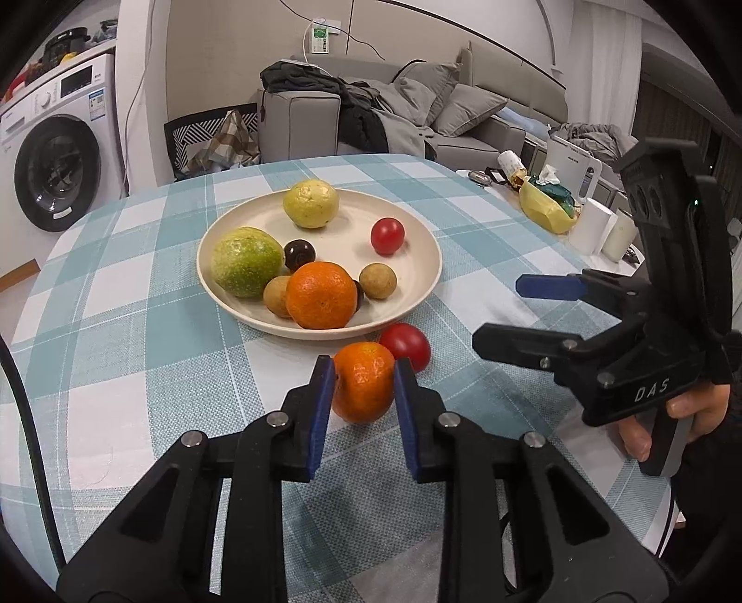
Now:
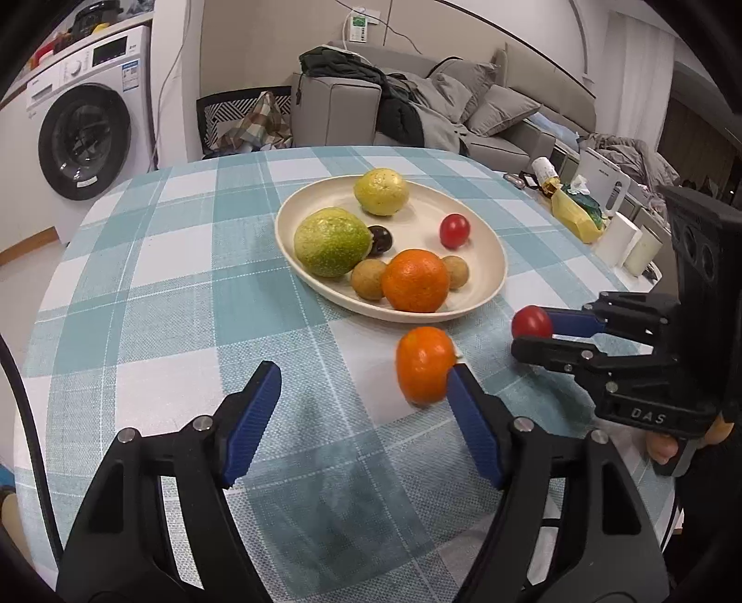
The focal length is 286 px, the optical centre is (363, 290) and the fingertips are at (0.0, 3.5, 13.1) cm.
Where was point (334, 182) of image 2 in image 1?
[266, 198]
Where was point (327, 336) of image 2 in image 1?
[241, 357]
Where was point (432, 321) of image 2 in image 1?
[347, 336]
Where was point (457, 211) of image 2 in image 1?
[391, 215]
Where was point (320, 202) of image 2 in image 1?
[252, 220]
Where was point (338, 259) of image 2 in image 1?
[247, 278]
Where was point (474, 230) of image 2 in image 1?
[409, 233]
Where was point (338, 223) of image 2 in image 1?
[244, 243]
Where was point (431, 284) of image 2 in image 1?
[329, 298]
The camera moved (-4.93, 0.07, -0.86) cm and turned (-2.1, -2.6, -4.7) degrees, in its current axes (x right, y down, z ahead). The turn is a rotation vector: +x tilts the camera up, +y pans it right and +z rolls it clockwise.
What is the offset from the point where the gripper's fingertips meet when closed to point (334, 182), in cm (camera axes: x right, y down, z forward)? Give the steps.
In image 1: (266, 198)
Lens distortion: too large to triangulate
Depth ≈ 28.0 cm
Right of the camera ≈ -3.0 cm
Down from the camera ≈ -11.2 cm
From the fingertips = (right, down, depth) - fingertips = (-3.0, -11.2, 28.0) - (0.0, 3.5, 13.1) = (-3.0, -14.7, 14.9) cm
Between the fingers? no
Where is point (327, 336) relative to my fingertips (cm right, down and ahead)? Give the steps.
In image 1: (241, 357)
Lens distortion: too large to triangulate
Depth ≈ 17.8 cm
Right of the camera = (x - centre x) · depth / focal length = (327 - 363) · 17.8 / 286 = -2.2 cm
Down from the camera = (y - centre y) · depth / focal length = (336 - 290) · 17.8 / 286 = 2.9 cm
From the fingertips = (right, down, depth) - fingertips = (-2.2, 2.9, 17.8) - (0.0, 3.5, 13.1) = (-2.2, -0.6, 4.7) cm
Between the fingers? no
